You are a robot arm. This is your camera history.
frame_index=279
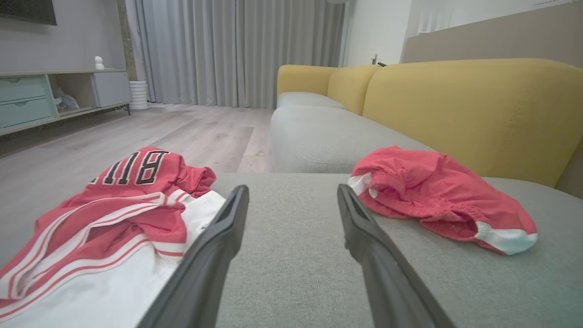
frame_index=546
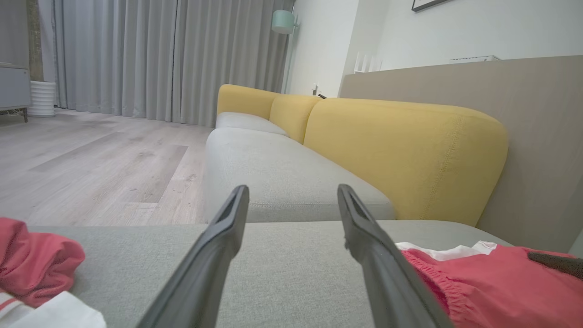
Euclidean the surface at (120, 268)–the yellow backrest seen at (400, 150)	2.7 ft
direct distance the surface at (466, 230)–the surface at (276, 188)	1.6 ft
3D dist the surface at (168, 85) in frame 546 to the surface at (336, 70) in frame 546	7.9 ft
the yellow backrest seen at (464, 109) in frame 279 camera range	2.5 ft
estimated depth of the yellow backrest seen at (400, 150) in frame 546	2.6 ft
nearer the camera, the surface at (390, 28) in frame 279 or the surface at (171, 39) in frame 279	the surface at (390, 28) in frame 279
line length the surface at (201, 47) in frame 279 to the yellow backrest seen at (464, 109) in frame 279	11.6 ft
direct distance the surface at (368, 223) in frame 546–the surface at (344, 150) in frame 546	3.6 ft
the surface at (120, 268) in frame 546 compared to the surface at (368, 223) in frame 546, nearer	the surface at (368, 223) in frame 546
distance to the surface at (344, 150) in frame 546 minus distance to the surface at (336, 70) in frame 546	-2.5 ft
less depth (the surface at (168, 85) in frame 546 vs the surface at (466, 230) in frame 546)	the surface at (466, 230) in frame 546
